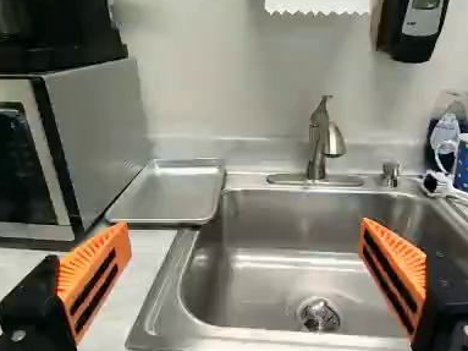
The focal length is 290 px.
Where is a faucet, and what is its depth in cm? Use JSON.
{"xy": [326, 142], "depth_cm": 55.7}
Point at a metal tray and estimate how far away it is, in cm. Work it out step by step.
Location: (175, 192)
Endpoints: (125, 192), (220, 192)
Size in pixels = 220 − 125 = 95 px
Real size ≈ 23.5 cm
Depth = focal length × real size / size in pixels = 290 × 23.5 / 95 = 71.7 cm
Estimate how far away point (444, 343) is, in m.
0.11
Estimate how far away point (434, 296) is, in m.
0.11
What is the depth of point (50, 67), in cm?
49.1
